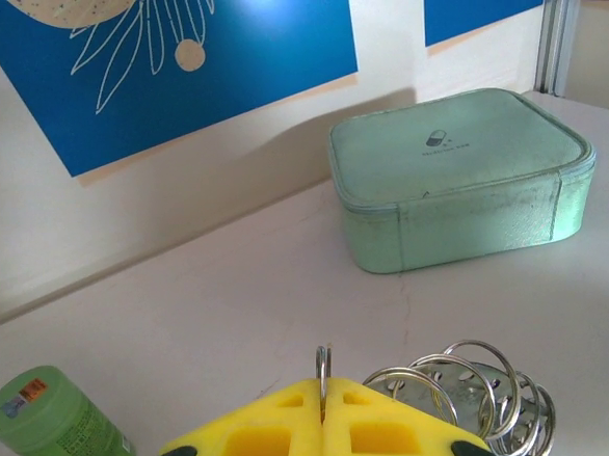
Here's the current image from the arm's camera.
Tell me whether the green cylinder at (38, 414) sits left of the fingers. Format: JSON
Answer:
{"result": true}
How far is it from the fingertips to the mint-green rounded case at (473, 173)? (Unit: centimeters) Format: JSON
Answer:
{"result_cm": 36}
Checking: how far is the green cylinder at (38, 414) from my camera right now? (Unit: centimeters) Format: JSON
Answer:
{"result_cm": 25}
